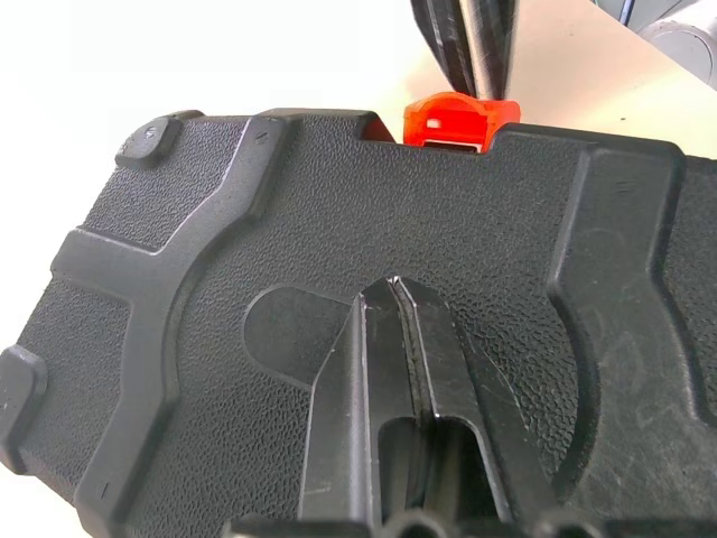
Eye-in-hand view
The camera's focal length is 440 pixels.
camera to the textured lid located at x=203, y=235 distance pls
around 13.8 centimetres
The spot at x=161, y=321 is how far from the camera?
around 13.0 centimetres
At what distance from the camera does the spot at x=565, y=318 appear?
around 9.4 centimetres
